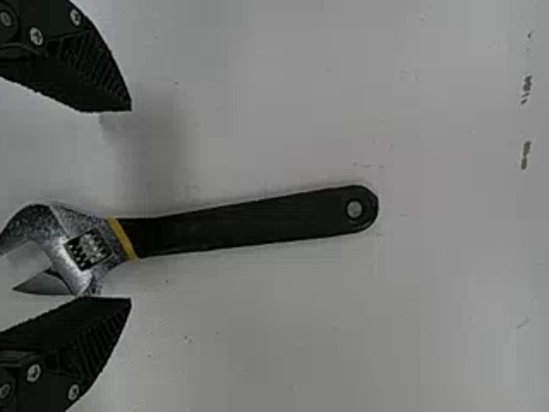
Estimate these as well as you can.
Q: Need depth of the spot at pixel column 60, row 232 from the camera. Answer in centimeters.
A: Approximately 17.4 centimeters.
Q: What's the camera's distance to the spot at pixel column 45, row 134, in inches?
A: About 7.1 inches from the camera.
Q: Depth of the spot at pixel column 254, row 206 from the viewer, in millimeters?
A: Approximately 190 millimeters.
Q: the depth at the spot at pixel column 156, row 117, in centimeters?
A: Roughly 18.8 centimeters.
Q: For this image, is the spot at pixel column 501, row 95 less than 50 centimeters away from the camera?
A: Yes.
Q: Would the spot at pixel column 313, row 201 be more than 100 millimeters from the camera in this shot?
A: Yes.
